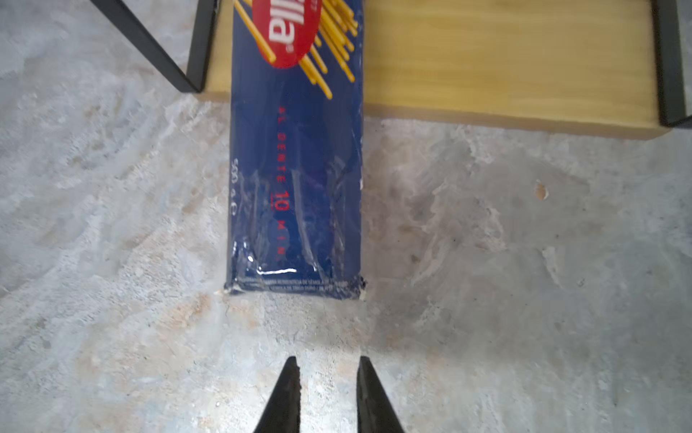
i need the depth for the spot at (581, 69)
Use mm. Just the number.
152
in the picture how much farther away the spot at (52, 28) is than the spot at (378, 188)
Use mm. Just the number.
30
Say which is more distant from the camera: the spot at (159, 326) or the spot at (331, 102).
spot at (159, 326)
